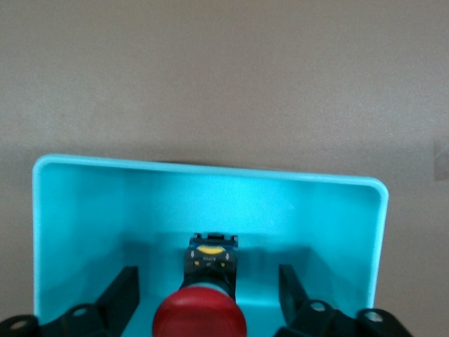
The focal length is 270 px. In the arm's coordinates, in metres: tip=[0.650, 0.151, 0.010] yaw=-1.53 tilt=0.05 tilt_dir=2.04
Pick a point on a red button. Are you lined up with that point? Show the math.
Red button: at (199, 316)
Spot straight below the gripper: (213, 259)
Gap right in the image ≈ 0.002 m
Gap up in the image ≈ 0.012 m, ignoring height (the point only appears below the landing spot because of the viewpoint)
Image right, in the arm's axes = (cos(yaw), sin(yaw)) = (cos(-1.53), sin(-1.53)) = (0.041, -0.999)
Image up, in the arm's axes = (-sin(yaw), cos(yaw)) = (0.999, 0.041)
Move = gap right * image right + gap up * image up = 0.002 * (0.041, -0.999) + 0.012 * (0.999, 0.041) = (0.012, -0.002) m
New position = tip + move = (0.650, 0.151) + (0.012, -0.002) = (0.662, 0.149) m
Distance to move = sqrt(0.012^2 + (-0.002)^2) = 0.012 m
Lined up (within 0.02 m)? 0.012 < 0.02, so yes
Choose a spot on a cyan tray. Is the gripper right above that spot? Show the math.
Cyan tray: at (78, 210)
Spot straight below the gripper: (213, 259)
Gap right in the image ≈ -0.061 m
Gap up in the image ≈ 0.047 m
Image right, in the arm's axes = (cos(yaw), sin(yaw)) = (cos(-1.53), sin(-1.53)) = (0.041, -0.999)
Image up, in the arm's axes = (-sin(yaw), cos(yaw)) = (0.999, 0.041)
Move = gap right * image right + gap up * image up = -0.061 * (0.041, -0.999) + 0.047 * (0.999, 0.041) = (0.044, 0.063) m
New position = tip + move = (0.650, 0.151) + (0.044, 0.063) = (0.694, 0.214) m
Distance to move = sqrt(0.044^2 + 0.063^2) = 0.077 m
Lined up (within 0.02 m)? 0.077 >= 0.02, so no
